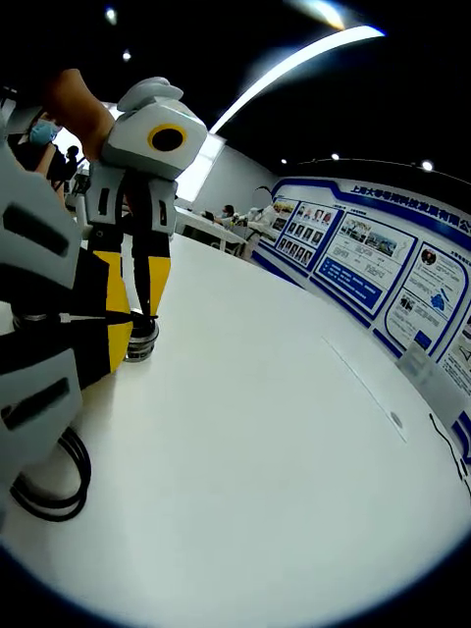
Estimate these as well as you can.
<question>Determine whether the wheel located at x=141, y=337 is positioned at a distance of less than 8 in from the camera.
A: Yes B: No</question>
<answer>A</answer>
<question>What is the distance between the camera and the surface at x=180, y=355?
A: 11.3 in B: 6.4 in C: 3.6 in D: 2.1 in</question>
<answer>B</answer>
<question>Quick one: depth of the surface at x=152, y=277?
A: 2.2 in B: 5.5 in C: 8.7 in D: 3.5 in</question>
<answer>B</answer>
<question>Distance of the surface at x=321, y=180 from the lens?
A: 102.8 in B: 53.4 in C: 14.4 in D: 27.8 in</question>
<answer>A</answer>
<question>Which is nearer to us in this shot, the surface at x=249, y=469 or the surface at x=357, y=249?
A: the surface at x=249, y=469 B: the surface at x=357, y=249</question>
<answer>A</answer>
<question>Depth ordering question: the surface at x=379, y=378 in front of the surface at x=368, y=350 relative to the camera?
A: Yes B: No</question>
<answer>A</answer>
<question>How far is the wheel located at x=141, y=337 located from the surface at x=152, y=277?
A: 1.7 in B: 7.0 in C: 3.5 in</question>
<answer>A</answer>
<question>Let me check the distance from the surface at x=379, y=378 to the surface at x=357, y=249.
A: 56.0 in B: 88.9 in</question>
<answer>B</answer>
